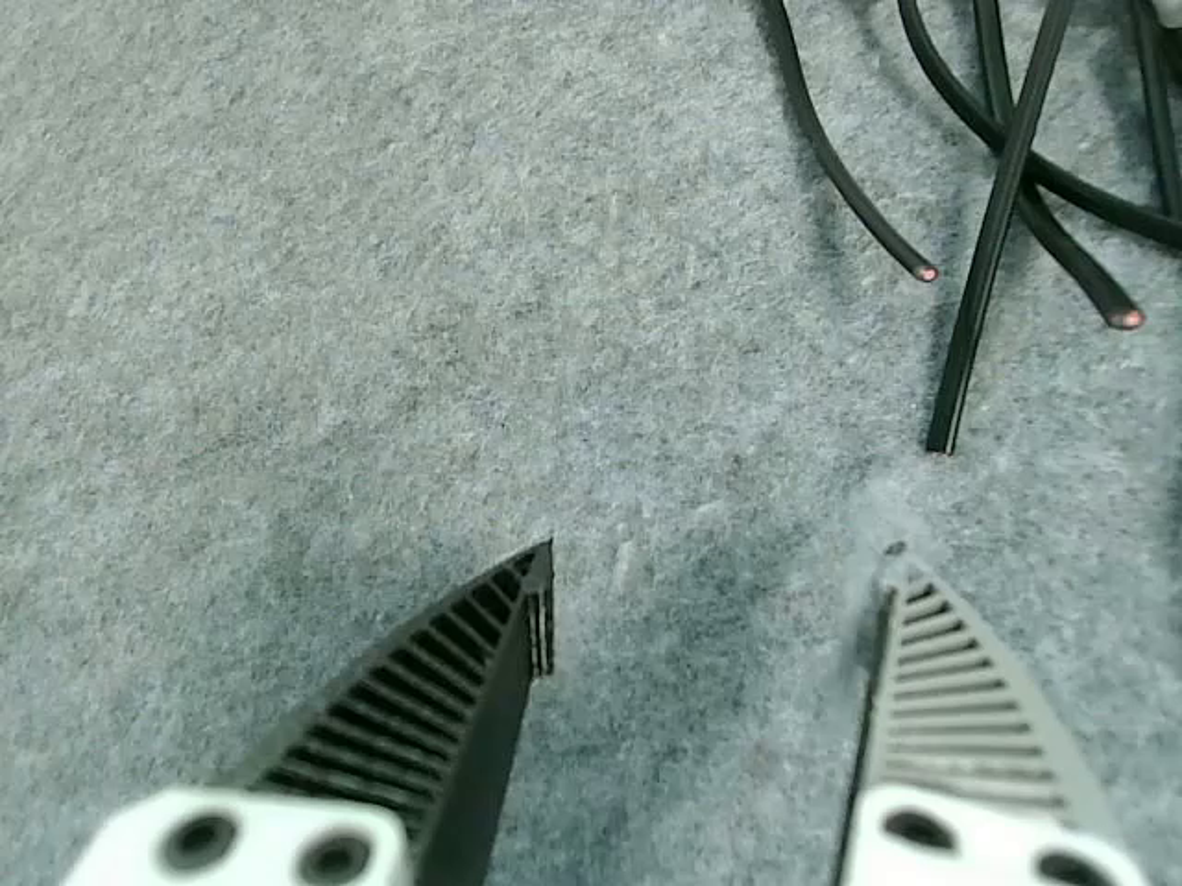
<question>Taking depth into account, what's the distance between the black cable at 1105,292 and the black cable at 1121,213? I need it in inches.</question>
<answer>1.1in.</answer>
